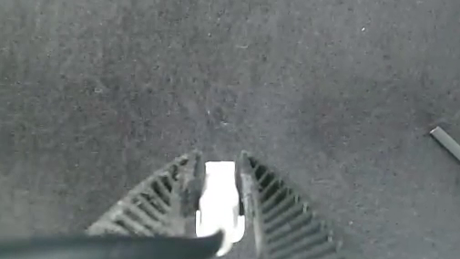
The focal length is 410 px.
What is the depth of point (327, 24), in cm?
17.6
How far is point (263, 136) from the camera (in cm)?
18.2
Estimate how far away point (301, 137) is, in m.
0.182
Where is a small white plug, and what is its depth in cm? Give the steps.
Location: (219, 208)
Opposite edges: (198, 209), (240, 209)
Apparent span = 240 − 198 = 42 px
Actual span ≈ 1.2 cm
Depth = focal length × actual span ÷ apparent span = 410 × 1.2 ÷ 42 = 11.7 cm
